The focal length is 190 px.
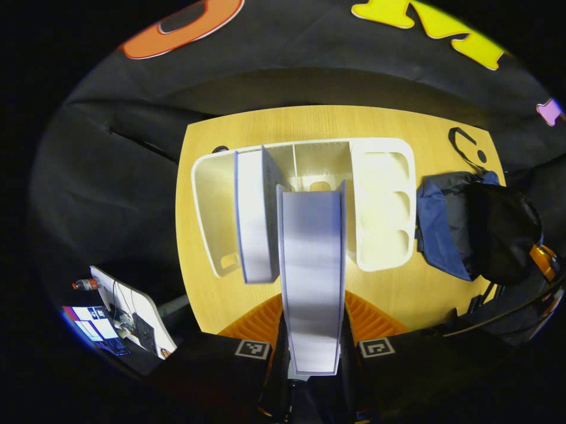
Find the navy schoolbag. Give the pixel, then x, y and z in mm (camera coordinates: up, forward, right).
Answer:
[447, 229], at (-52, 340, 408)

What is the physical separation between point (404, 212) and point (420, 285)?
292mm

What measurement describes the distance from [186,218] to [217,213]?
0.603ft

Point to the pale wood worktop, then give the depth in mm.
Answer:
[388,294], 374 mm

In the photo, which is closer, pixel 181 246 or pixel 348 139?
pixel 348 139

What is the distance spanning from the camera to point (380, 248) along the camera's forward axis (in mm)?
263

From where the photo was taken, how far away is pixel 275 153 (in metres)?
0.265

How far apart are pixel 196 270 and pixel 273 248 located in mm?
356

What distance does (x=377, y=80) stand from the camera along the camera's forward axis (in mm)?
296

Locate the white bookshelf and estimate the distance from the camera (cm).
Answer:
[382,206], 25.1 cm

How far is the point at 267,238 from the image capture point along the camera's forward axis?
0.629 ft

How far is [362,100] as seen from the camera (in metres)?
0.391

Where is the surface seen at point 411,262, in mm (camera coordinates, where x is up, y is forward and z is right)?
(-144, 370, 311)

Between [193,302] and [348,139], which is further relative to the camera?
[193,302]

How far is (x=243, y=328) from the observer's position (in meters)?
0.084

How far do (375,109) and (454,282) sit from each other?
2.090ft

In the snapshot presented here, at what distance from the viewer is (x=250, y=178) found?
19.8 centimetres

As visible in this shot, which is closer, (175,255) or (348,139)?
(348,139)

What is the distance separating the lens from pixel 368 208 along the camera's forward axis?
253mm

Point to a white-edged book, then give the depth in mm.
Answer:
(312,265), 93 mm

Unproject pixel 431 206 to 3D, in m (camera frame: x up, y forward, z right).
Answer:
(0.017, 0.352, 0.354)
